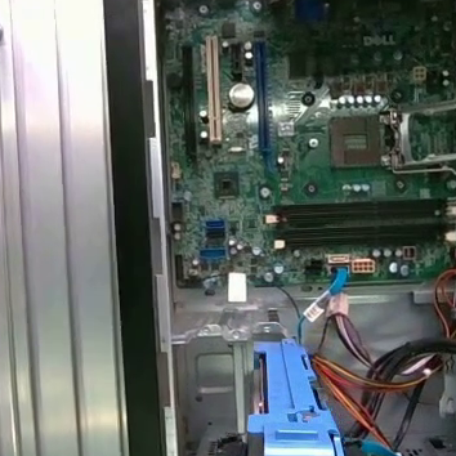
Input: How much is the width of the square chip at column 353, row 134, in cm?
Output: 4.2 centimetres
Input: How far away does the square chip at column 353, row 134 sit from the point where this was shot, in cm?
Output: 42.2 centimetres
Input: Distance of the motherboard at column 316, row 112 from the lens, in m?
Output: 0.424 metres
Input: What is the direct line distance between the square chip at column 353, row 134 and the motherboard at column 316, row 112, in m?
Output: 0.036 metres
